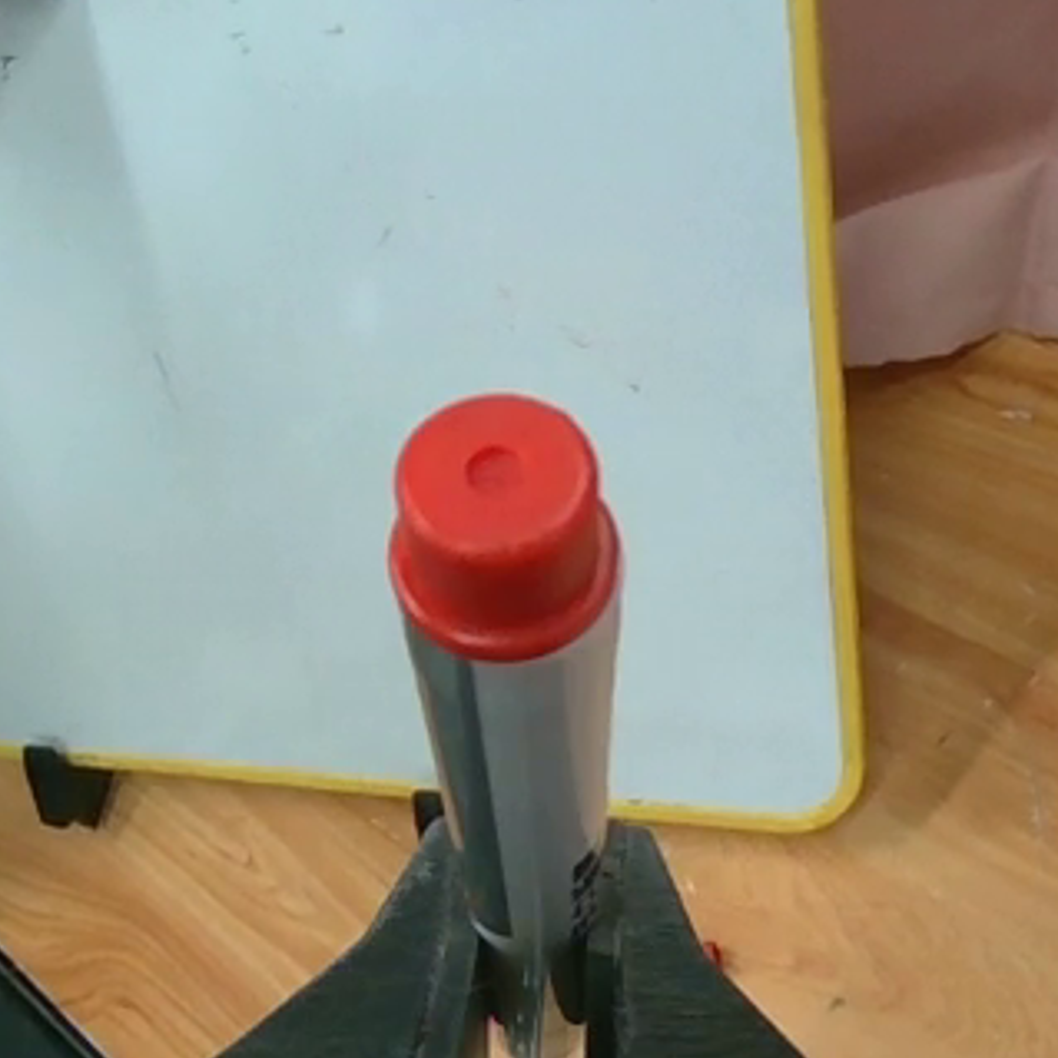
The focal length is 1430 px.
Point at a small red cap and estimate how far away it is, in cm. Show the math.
Position in the image: (502, 538)
Opposite edges: (504, 396), (504, 661)
Size in the image = 661 − 396 = 265 px
Actual size ≈ 1.4 cm
Distance from the camera = focal length × actual size / size in the image = 1430 × 1.4 / 265 = 7.6 cm
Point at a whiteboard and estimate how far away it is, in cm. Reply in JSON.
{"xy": [247, 190], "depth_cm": 34.6}
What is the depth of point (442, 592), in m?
0.07
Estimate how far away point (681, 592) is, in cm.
36.2
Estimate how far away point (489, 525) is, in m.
0.07
